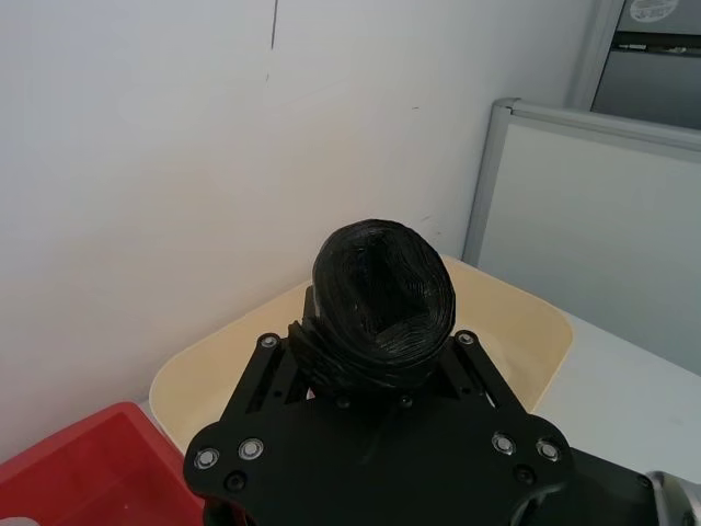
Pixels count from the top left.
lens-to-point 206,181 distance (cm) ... 42.1
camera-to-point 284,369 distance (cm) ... 14.1
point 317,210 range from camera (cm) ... 55.7
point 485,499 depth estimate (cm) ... 9.6
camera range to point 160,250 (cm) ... 41.0
